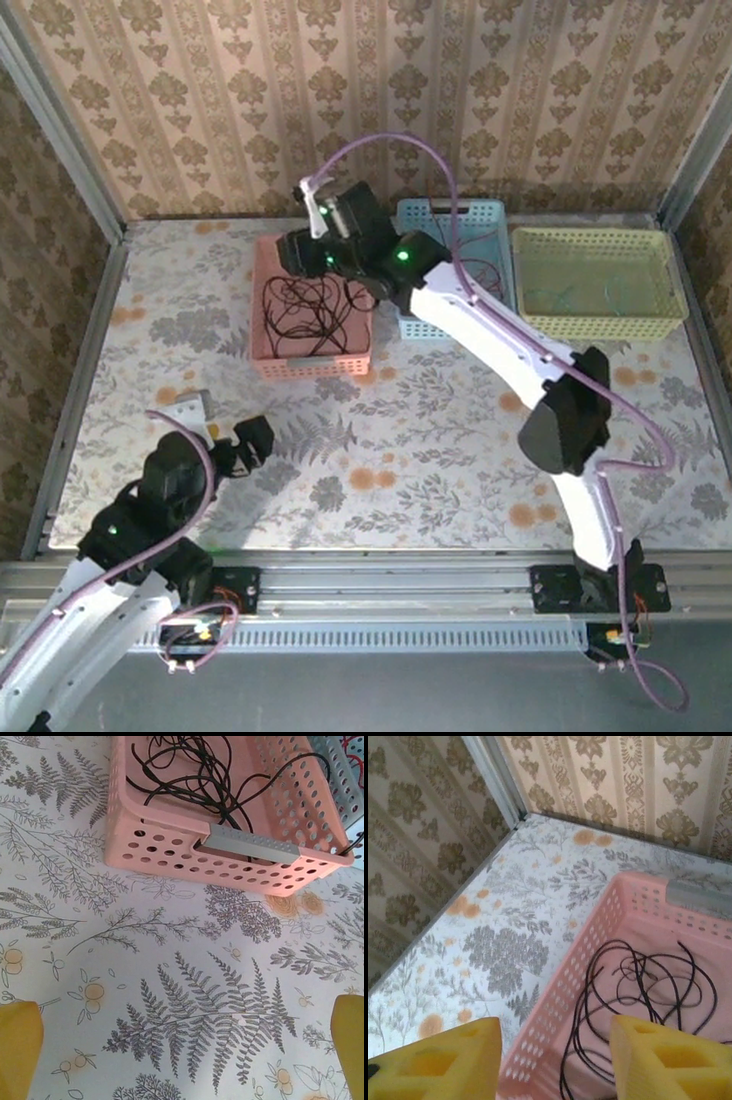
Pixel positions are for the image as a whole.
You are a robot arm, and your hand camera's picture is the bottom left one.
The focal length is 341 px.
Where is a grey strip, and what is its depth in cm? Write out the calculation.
Position in the image: (247, 844)
Opposite edges: (248, 856), (252, 834)
Span in pixels = √((252 - 248)² + (856 - 834)²) = 22 px
True span ≈ 1.7 cm
Depth = focal length · true span / span in pixels = 341 · 1.7 / 22 = 26.3 cm
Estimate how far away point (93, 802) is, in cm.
31.7
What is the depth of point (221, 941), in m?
0.295
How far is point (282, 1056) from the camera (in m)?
0.262
